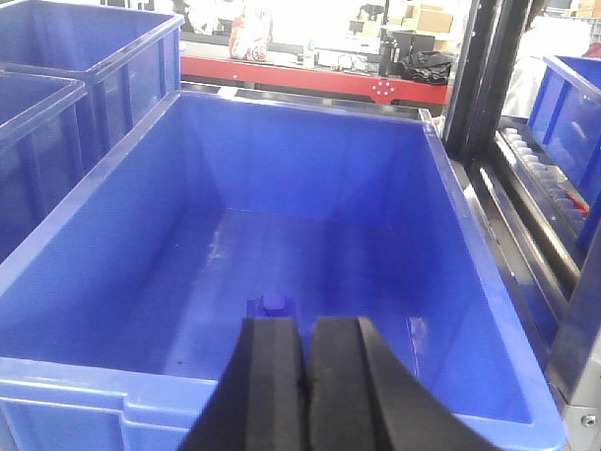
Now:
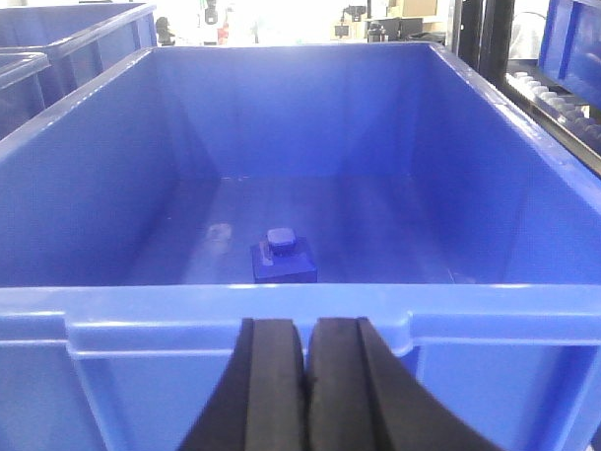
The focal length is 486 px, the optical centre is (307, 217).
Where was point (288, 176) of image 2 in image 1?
[285, 215]
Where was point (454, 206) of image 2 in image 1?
[421, 280]
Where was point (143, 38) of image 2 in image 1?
[167, 52]
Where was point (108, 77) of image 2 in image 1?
[143, 130]
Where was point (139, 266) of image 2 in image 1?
[148, 294]
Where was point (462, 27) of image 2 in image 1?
[462, 86]
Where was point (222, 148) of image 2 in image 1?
[230, 184]
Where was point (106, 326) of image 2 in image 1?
[149, 410]
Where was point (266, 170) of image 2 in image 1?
[266, 208]
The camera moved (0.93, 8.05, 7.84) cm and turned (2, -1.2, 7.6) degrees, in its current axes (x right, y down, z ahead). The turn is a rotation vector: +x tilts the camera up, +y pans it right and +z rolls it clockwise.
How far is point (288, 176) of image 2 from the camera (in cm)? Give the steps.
In image 1: (285, 215)
Lens distortion: small
With the camera's turn undone = (285, 215) rotated by (-2, 1.2, -7.6) degrees = (296, 234)
Disparity in y = 234 − 176 = 58 px
Pixels from centre = 234 − 217 = 17 px
Depth = (focal length × move down − pixels from centre × move ahead) / disparity = (486 × 8.05 − 17 × 7.84) / 58 = (3912.3 − 133.28) / 58 = 3779.02 / 58 = 65.2 cm
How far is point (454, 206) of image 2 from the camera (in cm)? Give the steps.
In image 1: (421, 280)
Lens distortion: small
With the camera's turn undone = (421, 280) rotated by (-2, 1.2, -7.6) degrees = (441, 281)
Disparity in y = 281 − 206 = 75 px
Pixels from centre = 281 − 217 = 64 px
Depth = (focal length × move down − pixels from centre × move ahead) / disparity = (486 × 8.05 − 64 × 7.84) / 75 = (3912.3 − 501.76) / 75 = 3410.54 / 75 = 45.5 cm
